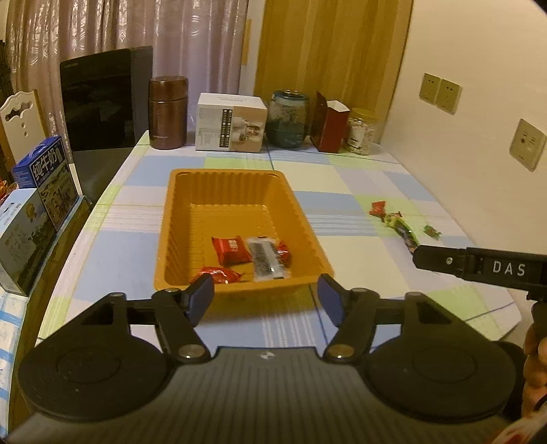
How much farther into the scene does the spot at pixel (93, 34) lie than the spot at pixel (388, 113)?
A) 0.173m B) 0.295m
Answer: A)
How much farther into the scene does the spot at pixel (260, 101) lie than the spot at pixel (84, 246)?
A) 0.667m B) 0.472m C) 0.334m
Answer: C)
How much farther into the scene does the spot at pixel (379, 53) lie than the spot at pixel (404, 390)?
A) 1.221m B) 0.342m C) 0.646m D) 0.181m
Answer: C)
